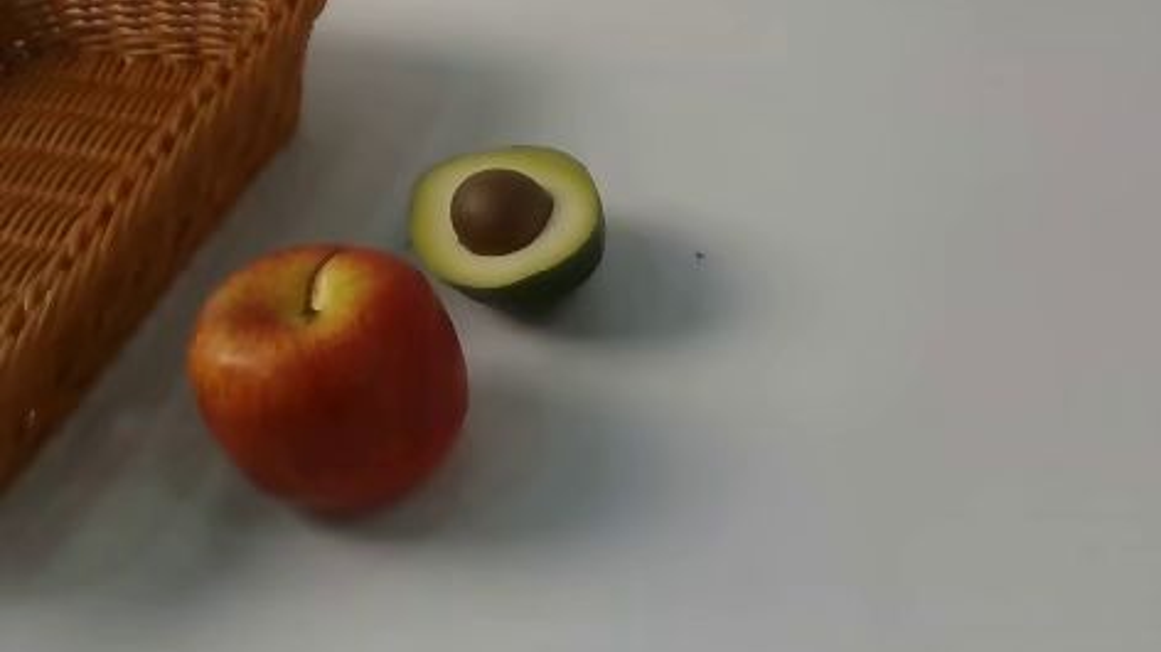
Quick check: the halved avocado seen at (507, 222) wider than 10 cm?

no

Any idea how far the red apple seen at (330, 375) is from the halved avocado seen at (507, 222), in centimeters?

I'd say 9.6 cm.

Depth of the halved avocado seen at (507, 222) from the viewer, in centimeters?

49.8 cm, roughly.

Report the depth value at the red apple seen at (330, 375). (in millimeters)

About 427 mm from the camera.

